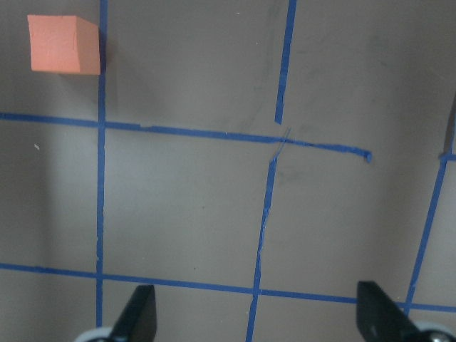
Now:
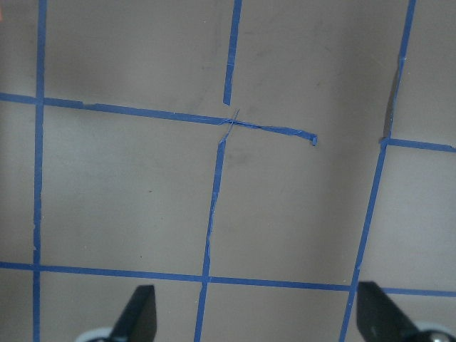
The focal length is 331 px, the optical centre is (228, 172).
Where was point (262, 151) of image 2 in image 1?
[314, 168]
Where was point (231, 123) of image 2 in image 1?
[282, 141]
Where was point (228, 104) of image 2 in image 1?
[279, 123]
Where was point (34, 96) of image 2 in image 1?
[97, 120]
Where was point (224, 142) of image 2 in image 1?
[275, 160]
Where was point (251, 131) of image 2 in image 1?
[303, 149]
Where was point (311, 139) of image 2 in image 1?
[365, 156]
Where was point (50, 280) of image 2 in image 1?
[112, 288]
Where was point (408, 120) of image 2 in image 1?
out of view
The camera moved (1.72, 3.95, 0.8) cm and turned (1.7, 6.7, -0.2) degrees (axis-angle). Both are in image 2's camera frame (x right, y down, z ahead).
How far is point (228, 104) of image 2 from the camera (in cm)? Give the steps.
Same point in image 1: (279, 123)
Lens distortion: small
Without the rotation = (279, 123) rotated by (-1.7, -6.7, 0.2) degrees = (240, 134)
Parallax in y = 134 - 104 = 30 px
Pixels from centre = 134 - 172 = -38 px
Depth = (focal length × move down - pixels from centre × move ahead) / parallax = (331 × 3.95 - (-38) × 0.8) / 30 = (1307.45 - (-30.4)) / 30 = 1337.85 / 30 = 44.6 cm
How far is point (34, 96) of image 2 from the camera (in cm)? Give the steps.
Same point in image 1: (97, 120)
Lens distortion: small
Without the rotation = (97, 120) rotated by (-1.7, -6.7, 0.2) degrees = (51, 127)
Parallax in y = 127 - 96 = 31 px
Pixels from centre = 127 - 172 = -45 px
Depth = (focal length × move down - pixels from centre × move ahead) / parallax = (331 × 3.95 - (-45) × 0.8) / 31 = (1307.45 - (-36)) / 31 = 1343.45 / 31 = 43.3 cm
